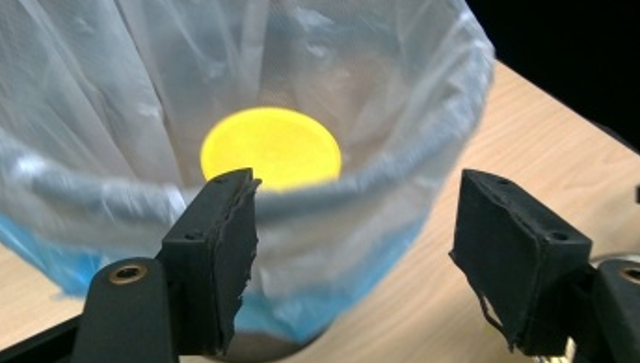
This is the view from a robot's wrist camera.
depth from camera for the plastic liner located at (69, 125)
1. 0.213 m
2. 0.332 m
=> 1. 0.213 m
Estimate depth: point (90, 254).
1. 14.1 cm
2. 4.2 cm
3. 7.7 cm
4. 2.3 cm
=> 1. 14.1 cm
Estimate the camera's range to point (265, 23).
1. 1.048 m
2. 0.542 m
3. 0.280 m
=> 3. 0.280 m
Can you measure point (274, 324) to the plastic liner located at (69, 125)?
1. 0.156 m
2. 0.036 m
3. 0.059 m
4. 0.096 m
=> 1. 0.156 m
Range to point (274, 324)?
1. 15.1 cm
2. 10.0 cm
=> 1. 15.1 cm
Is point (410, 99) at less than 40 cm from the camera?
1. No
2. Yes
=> 2. Yes
